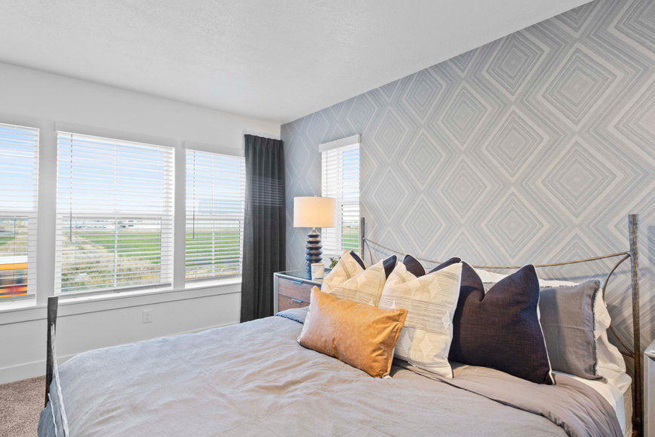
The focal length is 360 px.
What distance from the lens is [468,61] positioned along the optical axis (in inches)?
102

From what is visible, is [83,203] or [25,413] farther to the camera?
[83,203]

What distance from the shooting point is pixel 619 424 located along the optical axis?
1.33m

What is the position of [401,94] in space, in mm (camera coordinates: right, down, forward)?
(645, -1068, 3106)

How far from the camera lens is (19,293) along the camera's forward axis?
3.15 meters

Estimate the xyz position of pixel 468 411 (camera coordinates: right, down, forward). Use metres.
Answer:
(0.49, 0.67, 1.20)

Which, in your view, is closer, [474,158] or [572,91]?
[572,91]

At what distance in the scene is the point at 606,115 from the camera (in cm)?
193

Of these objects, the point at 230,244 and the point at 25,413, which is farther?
the point at 230,244

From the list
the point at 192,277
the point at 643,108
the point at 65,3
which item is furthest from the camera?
the point at 192,277

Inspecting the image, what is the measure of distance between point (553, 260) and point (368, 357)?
4.50ft

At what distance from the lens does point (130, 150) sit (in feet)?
12.2

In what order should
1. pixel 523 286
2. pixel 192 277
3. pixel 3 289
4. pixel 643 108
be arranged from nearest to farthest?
pixel 523 286
pixel 643 108
pixel 3 289
pixel 192 277

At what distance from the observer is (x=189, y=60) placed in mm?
2894

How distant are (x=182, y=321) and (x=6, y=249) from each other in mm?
1583

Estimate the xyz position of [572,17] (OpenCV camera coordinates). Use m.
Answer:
(1.45, -1.18, 2.07)

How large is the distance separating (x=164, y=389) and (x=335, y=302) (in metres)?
0.85

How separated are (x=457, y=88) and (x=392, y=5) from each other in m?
0.84

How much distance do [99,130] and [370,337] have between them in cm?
326

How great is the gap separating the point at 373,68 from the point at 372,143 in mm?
665

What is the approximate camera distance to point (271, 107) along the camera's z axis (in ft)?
13.2

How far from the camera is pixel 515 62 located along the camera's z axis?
2.32 meters

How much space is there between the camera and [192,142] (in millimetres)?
4016
